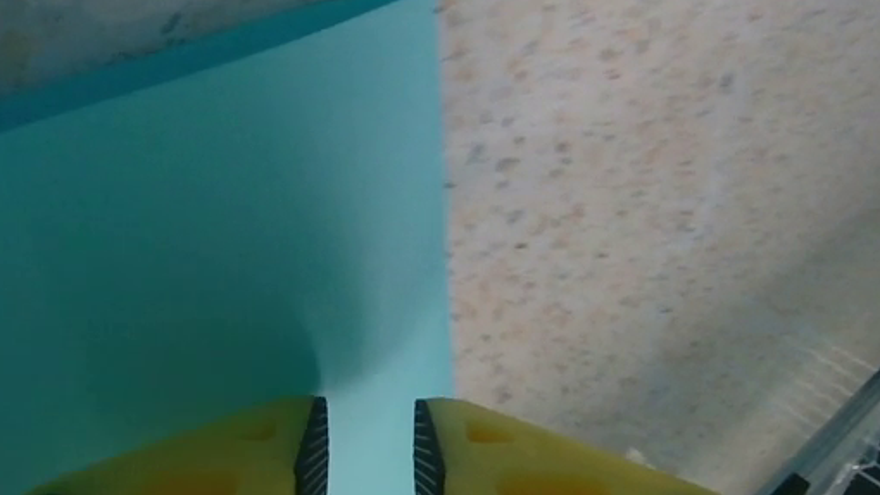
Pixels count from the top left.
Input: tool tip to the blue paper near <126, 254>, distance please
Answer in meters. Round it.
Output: 0.04
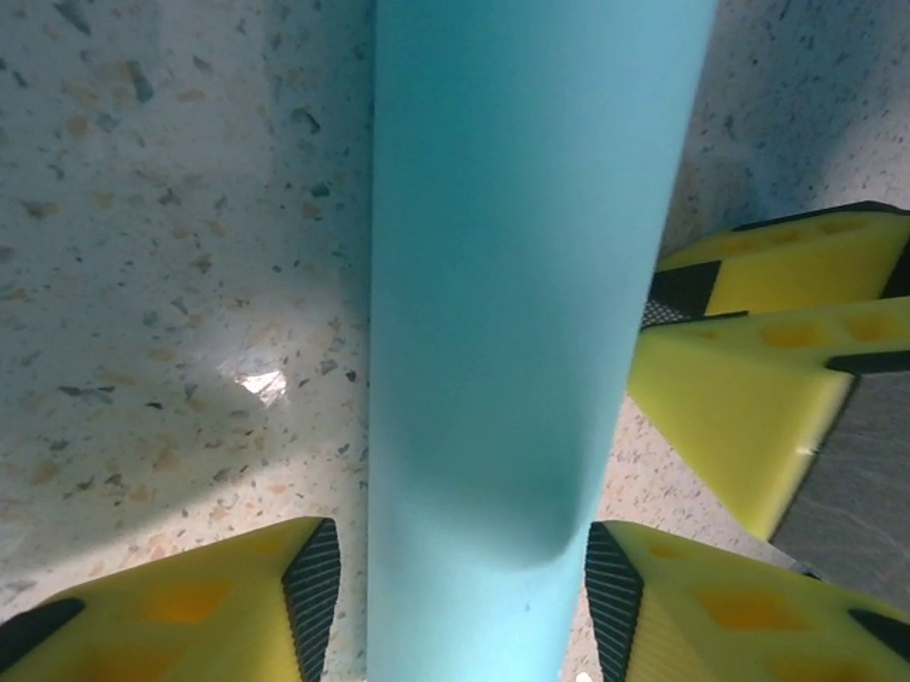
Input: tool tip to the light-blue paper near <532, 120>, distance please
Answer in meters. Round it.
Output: 0.07
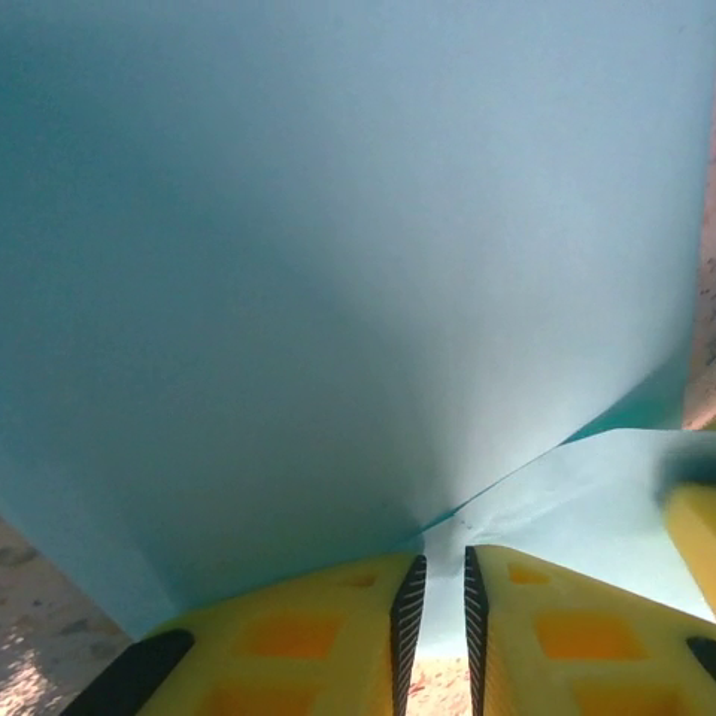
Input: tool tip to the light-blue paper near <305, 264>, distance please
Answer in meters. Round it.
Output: 0.06
